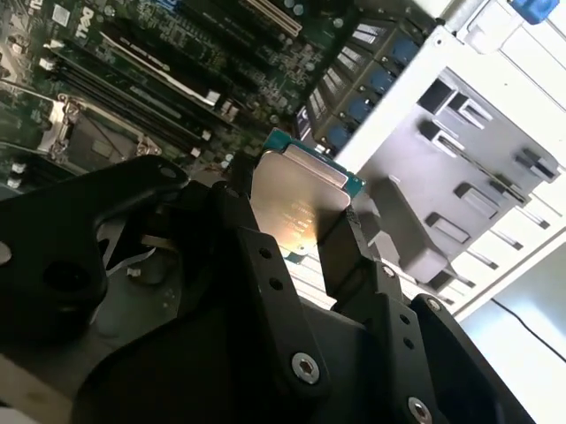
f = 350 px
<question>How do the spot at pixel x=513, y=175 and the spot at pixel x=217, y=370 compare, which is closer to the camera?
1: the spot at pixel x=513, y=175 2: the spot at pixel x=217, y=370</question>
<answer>2</answer>
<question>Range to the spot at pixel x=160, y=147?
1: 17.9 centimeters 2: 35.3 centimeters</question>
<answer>2</answer>
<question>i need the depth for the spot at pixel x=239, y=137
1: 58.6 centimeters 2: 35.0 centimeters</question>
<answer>2</answer>
